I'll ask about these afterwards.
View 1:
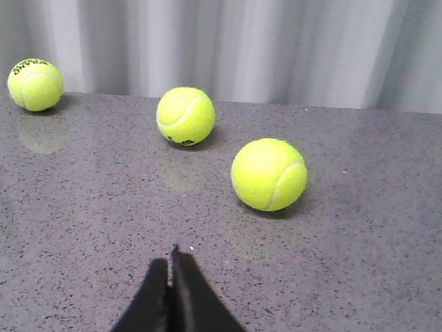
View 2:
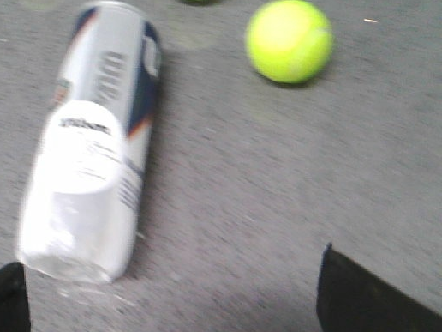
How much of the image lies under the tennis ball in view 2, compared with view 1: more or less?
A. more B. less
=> A. more
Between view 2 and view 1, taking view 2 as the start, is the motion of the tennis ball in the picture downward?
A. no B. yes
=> B. yes
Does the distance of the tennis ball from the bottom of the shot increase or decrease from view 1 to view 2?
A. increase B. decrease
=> A. increase
